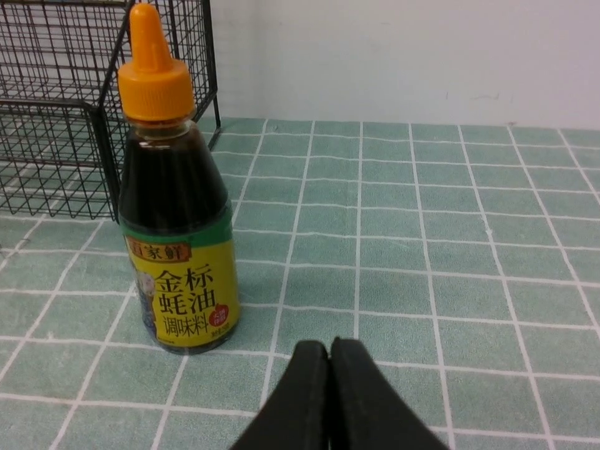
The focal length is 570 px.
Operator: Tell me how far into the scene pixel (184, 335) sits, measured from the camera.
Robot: About 31.5 centimeters
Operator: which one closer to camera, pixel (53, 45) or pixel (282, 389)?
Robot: Pixel (282, 389)
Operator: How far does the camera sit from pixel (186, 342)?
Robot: About 31.8 centimeters
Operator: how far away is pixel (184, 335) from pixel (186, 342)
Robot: About 0.6 centimeters
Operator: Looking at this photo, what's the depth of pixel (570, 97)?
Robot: About 54.7 centimeters
